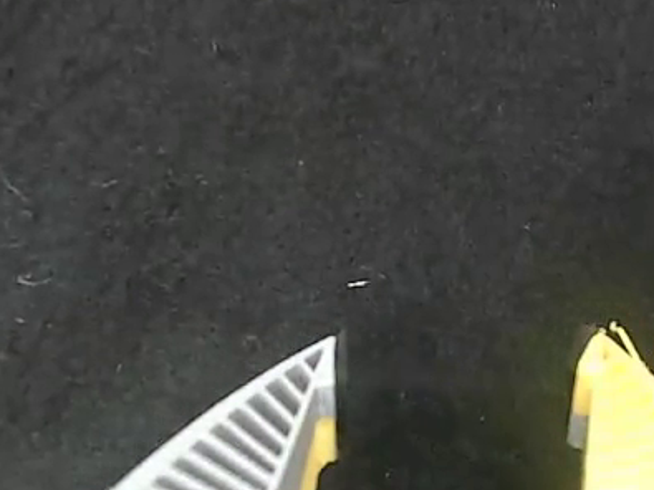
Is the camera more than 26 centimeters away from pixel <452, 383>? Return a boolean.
False
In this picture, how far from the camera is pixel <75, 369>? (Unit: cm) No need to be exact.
About 15 centimeters
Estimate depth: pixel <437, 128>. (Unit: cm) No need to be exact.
About 16 centimeters
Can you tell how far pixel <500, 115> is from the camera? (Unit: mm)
About 166 millimeters
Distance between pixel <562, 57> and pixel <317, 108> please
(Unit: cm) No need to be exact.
About 6 centimeters
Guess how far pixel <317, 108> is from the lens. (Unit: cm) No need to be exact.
About 16 centimeters
